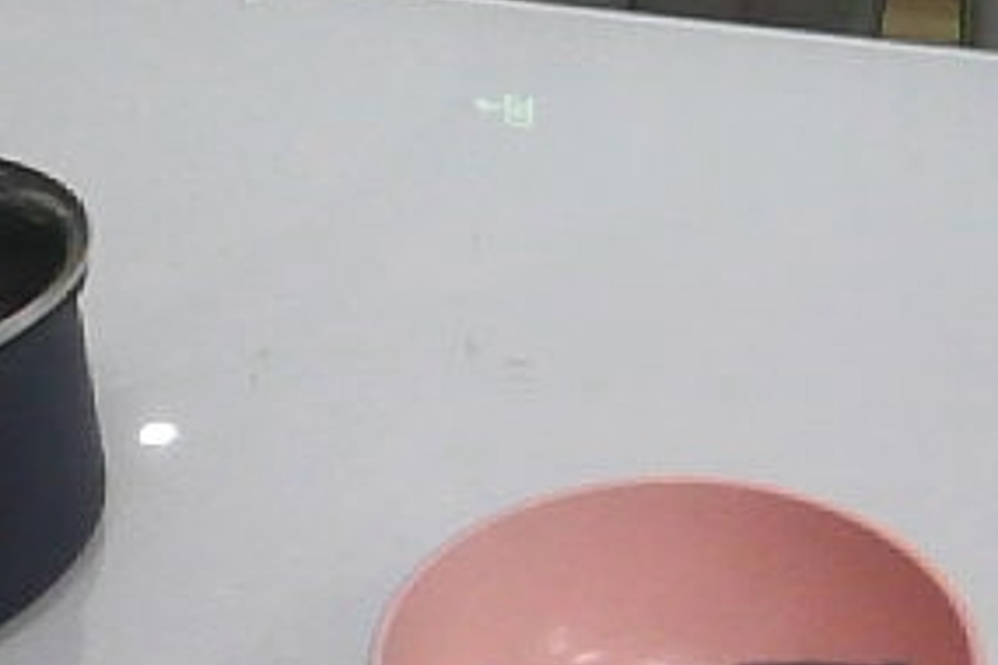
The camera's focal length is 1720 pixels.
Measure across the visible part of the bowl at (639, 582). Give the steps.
True size ≈ 13.4 cm
Opposite edges: (375, 639), (970, 631)
Size in the image = √((970 − 375)² + (639 − 631)²) = 595 px
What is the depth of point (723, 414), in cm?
58.5
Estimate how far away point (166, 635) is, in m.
0.478
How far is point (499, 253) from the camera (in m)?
0.697
